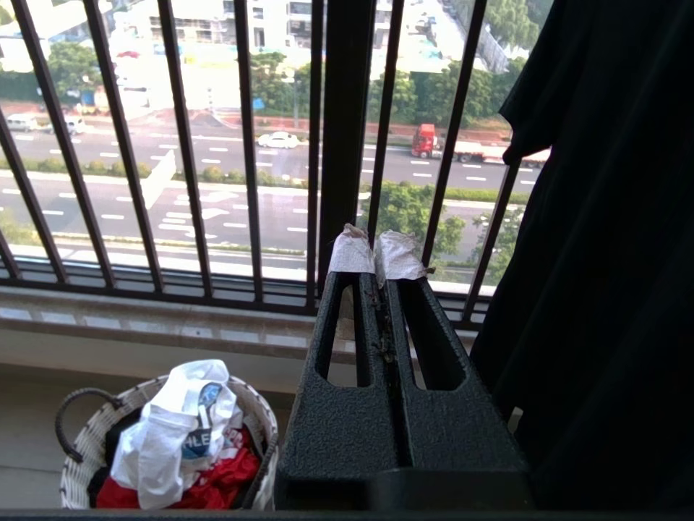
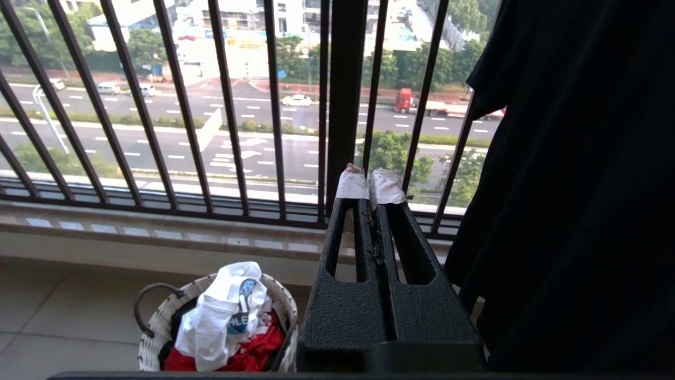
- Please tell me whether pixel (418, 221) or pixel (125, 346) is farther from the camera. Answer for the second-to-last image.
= pixel (125, 346)
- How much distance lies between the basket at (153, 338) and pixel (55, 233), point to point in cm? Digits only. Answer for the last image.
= 64.6
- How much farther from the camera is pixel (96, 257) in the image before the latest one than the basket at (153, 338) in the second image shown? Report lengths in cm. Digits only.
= 33.8
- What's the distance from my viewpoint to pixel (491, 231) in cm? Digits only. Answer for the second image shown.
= 50.6
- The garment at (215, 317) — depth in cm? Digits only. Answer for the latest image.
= 73.0
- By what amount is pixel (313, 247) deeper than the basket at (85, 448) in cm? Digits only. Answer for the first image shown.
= 22.9
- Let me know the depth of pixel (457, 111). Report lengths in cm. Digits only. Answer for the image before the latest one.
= 83.7
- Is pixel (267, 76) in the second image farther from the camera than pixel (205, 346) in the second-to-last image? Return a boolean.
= false
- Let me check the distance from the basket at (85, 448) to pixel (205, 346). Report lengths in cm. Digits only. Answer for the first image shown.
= 35.4
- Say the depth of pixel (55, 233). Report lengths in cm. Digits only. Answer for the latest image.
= 117.4
